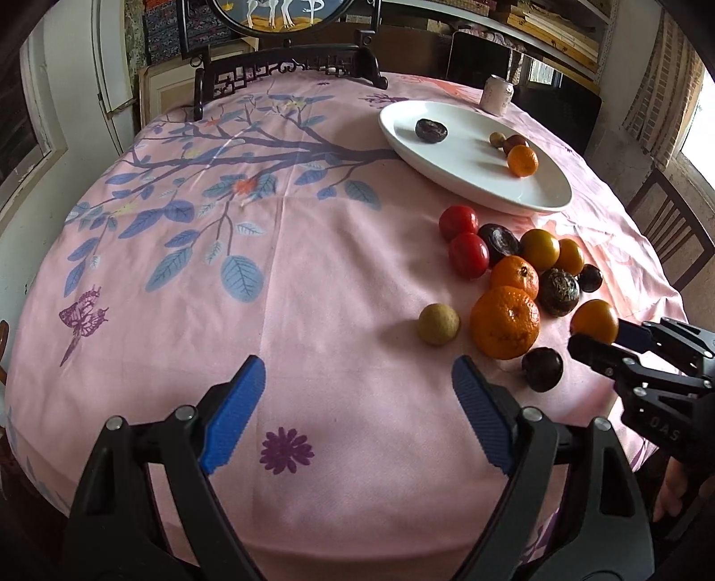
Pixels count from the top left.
* **pixel (587, 329) depth estimate (inches):** 5.0
* **camera distance pixel (136, 174) minus pixel (146, 270) (inches):** 3.2
* **measured depth of pixel (439, 359) (inches):** 6.0
* **closer to viewer pixel (255, 117) vs pixel (275, 274):** pixel (275, 274)
* **pixel (248, 233) depth estimate (inches):** 7.7
